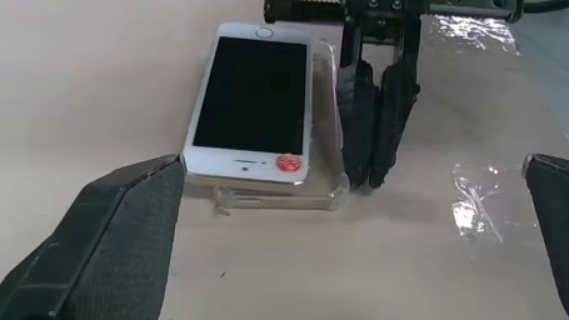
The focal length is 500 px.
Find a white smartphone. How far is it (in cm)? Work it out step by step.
Position in the image: (250, 120)
Endpoints: (198, 98), (310, 107)
Span in the image = sqrt((310 - 198)^2 + (107 - 98)^2) = 112 px
Real span: about 5.4 cm
Depth = focal length * real span / span in the image = 500 * 5.4 / 112 = 24.1 cm
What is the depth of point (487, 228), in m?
0.211
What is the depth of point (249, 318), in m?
0.176
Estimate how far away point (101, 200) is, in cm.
7.2
